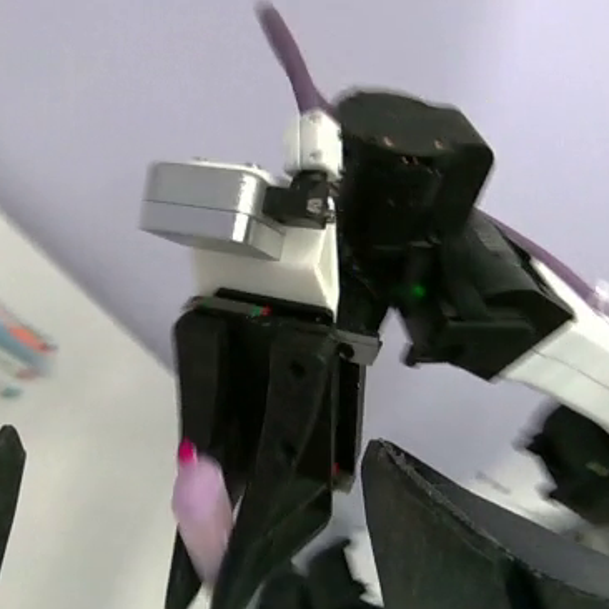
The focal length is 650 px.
length the pink pen located at (198, 495) please
[cm]

5.3 centimetres

how wide would u say the pink pen located at (198, 495) is
[cm]

2.2 centimetres

